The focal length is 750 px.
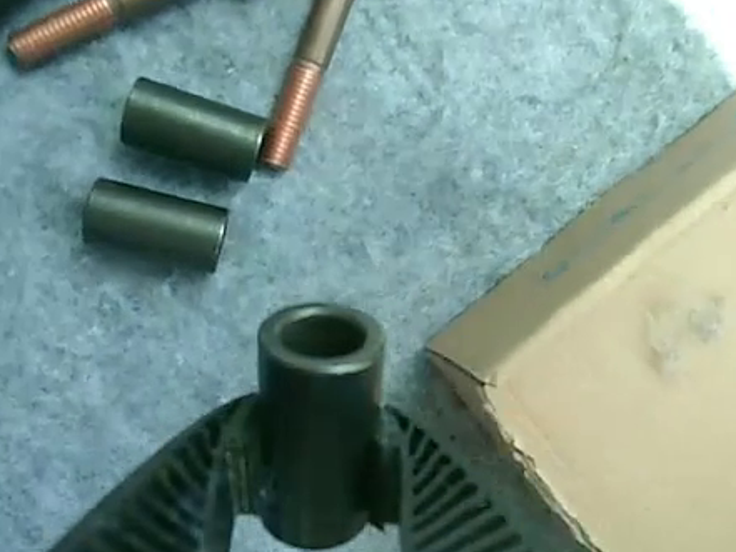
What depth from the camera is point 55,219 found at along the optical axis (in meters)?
0.198

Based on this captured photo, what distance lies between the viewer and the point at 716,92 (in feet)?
0.767

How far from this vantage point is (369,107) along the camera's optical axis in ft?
0.697

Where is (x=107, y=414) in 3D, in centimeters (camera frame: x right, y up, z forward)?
(-7.0, -3.8, 20.3)

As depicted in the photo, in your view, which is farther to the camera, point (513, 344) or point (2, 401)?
point (2, 401)

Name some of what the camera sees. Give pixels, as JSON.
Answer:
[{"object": "held sleeve", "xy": [319, 357]}]

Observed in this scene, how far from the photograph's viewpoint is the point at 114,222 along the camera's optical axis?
18.7cm

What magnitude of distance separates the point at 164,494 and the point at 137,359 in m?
0.110

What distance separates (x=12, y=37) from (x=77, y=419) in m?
0.100

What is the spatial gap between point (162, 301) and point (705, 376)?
166 mm

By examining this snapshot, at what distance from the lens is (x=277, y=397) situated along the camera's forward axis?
111 millimetres

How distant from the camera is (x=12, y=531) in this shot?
0.199m

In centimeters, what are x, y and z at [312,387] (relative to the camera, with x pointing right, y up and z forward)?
(-0.8, -1.6, 10.8)

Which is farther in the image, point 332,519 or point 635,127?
point 635,127

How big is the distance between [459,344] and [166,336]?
0.261 feet

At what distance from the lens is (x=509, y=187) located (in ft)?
0.728

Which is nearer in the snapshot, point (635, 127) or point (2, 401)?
point (2, 401)

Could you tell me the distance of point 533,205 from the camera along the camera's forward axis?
22.4 cm
